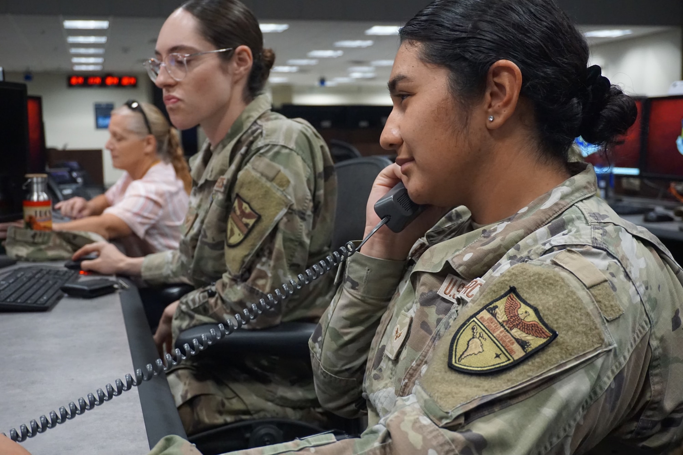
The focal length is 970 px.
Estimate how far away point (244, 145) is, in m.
1.682
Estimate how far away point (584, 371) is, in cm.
102.4
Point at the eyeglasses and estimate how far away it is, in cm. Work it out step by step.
Position in the image: (174, 64)
Endpoints: (147, 71), (232, 49)
Apparent size = √((232 - 147)² + (71 - 49)²) = 88 px
True size ≈ 15.6 cm
Depth = focal length × true size / apparent size = 970 × 15.6 / 88 = 172.0 cm
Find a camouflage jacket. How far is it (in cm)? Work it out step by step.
Position in the image: (252, 222)
Endpoints: (175, 337), (297, 119)
Apparent size = √((297 - 175)² + (337 - 119)²) = 250 px
True size ≈ 42.4 cm
Depth = focal length × true size / apparent size = 970 × 42.4 / 250 = 164.5 cm
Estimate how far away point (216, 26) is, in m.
1.725
